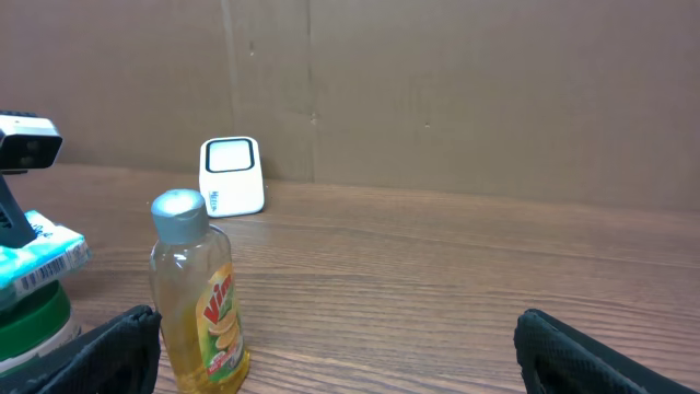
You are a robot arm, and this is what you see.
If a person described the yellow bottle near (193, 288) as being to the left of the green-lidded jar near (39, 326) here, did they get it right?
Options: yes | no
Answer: no
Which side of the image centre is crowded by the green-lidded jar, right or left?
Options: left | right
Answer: left
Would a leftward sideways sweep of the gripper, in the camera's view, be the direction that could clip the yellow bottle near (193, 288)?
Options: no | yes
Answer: yes
